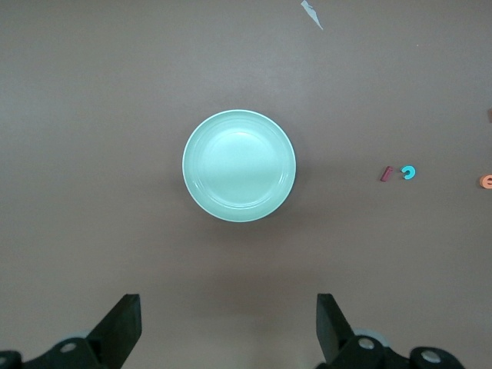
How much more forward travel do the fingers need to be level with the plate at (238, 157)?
approximately 380 mm

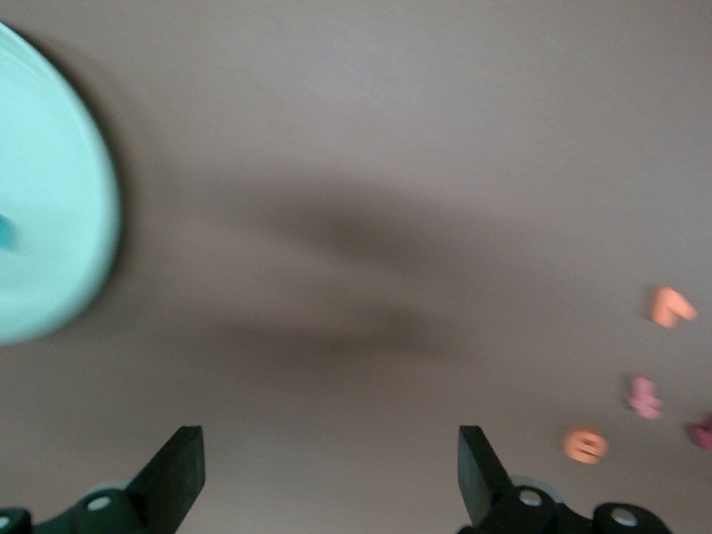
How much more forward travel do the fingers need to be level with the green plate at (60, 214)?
approximately 109 mm

